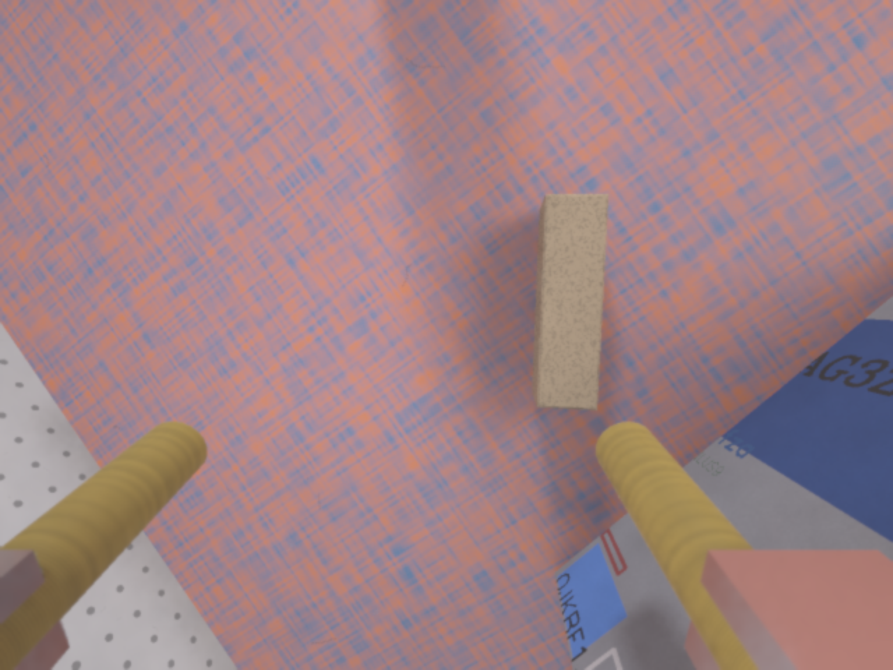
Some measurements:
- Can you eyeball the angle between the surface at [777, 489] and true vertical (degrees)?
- approximately 0 degrees
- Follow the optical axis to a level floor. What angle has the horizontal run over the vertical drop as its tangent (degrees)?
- approximately 9 degrees
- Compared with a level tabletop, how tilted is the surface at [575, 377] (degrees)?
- approximately 0 degrees
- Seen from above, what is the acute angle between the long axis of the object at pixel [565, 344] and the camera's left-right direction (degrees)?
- approximately 89 degrees
